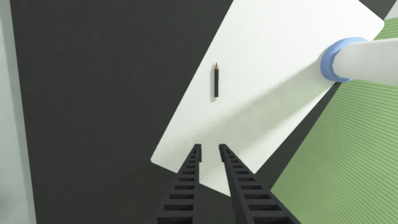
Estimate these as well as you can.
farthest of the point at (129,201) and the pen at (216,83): the point at (129,201)
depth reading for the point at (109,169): 43.0 centimetres
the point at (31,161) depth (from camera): 42.4 centimetres
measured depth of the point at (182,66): 32.4 centimetres
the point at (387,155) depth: 38.8 centimetres
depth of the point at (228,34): 29.9 centimetres
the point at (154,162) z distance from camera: 41.7 centimetres
